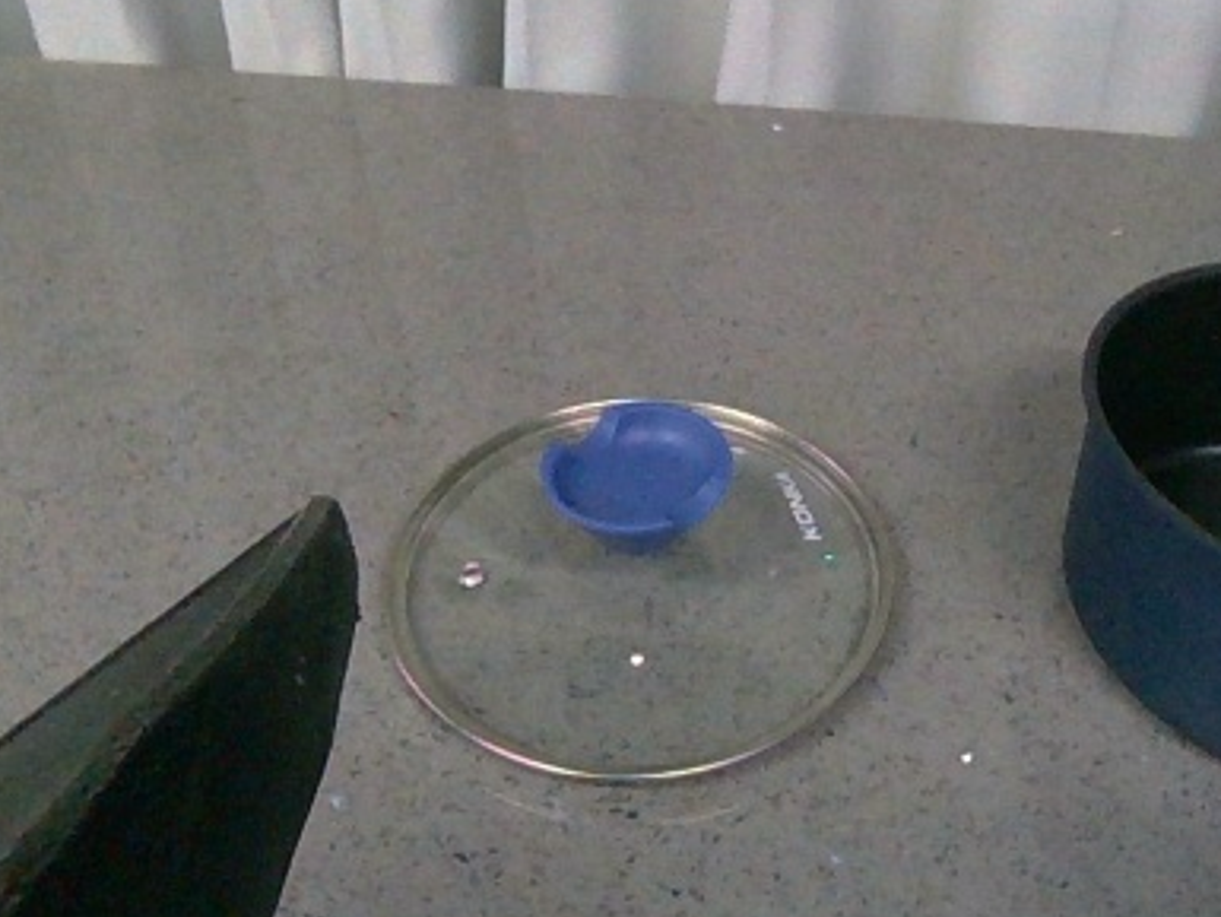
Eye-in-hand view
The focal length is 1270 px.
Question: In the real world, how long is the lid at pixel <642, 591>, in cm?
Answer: approximately 16.5 centimeters

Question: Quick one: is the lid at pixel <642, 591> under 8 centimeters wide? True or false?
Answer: false

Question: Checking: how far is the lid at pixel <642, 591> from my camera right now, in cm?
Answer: approximately 42.1 centimeters

